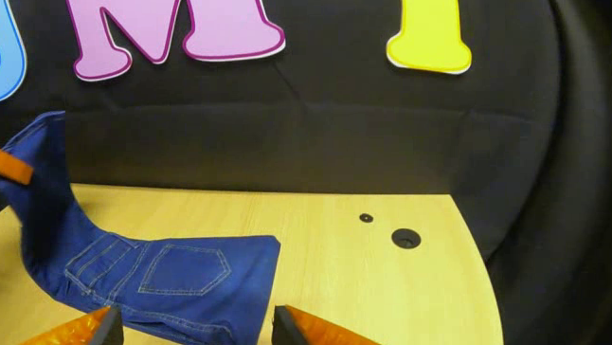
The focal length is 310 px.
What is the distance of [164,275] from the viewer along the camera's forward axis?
383mm

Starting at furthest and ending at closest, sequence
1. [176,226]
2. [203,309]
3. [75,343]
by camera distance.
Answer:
1. [176,226]
2. [203,309]
3. [75,343]

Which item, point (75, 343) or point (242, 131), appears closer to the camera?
point (75, 343)

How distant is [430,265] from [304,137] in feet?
1.05

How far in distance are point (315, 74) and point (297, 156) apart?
17.5 centimetres

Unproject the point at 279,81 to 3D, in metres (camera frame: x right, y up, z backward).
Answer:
(-0.034, 0.157, -0.451)

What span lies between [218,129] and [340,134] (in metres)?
0.21

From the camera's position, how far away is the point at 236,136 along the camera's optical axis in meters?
0.52

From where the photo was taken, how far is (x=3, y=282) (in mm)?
298

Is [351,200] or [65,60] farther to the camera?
[351,200]

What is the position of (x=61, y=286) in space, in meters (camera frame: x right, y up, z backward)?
(-0.358, -0.209, -0.321)

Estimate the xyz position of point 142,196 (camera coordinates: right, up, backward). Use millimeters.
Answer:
(-343, -59, -572)

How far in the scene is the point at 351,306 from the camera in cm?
37.5

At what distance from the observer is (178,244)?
0.45 metres

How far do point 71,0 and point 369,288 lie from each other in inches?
27.48

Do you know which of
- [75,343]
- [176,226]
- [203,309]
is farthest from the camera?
[176,226]

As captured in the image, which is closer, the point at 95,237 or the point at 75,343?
the point at 75,343

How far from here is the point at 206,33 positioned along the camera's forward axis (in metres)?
0.39

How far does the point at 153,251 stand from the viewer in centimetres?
42.4

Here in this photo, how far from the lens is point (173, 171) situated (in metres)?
0.56

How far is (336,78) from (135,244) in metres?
0.45

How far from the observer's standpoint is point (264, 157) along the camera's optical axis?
551 millimetres

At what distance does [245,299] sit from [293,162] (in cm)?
29.1
